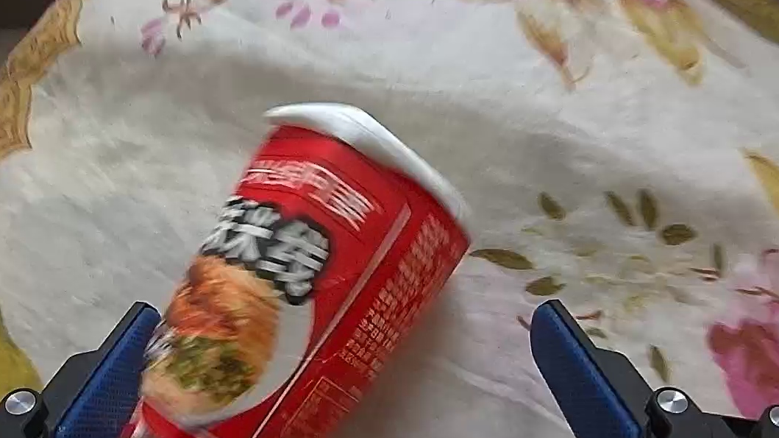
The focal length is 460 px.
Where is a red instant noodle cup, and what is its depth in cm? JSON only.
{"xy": [339, 234], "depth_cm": 9.8}
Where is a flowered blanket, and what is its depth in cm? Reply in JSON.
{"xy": [633, 121], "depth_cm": 13.4}
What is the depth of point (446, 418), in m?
0.115
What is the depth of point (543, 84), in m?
0.145
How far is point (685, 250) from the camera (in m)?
0.118
